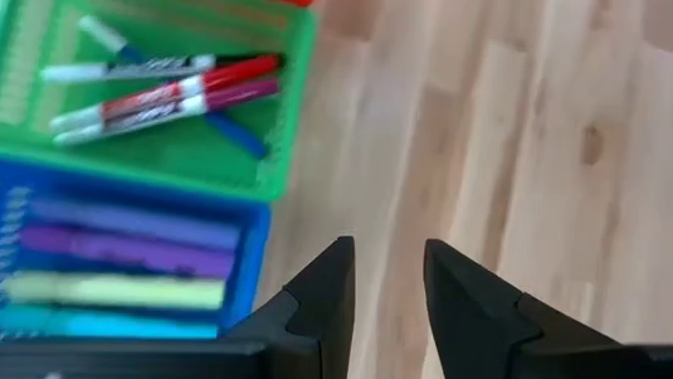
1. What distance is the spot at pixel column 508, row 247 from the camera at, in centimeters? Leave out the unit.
30.5
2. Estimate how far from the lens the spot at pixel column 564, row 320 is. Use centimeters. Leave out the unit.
6.3
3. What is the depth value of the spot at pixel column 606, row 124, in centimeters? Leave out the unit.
32.4
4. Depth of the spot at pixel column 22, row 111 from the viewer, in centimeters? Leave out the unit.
22.4
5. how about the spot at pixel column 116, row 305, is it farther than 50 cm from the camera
No
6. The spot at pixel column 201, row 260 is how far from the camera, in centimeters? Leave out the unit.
25.1
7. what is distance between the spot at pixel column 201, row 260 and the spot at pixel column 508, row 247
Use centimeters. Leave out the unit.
22.0
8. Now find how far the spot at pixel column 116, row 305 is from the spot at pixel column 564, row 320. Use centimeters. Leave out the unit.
25.7
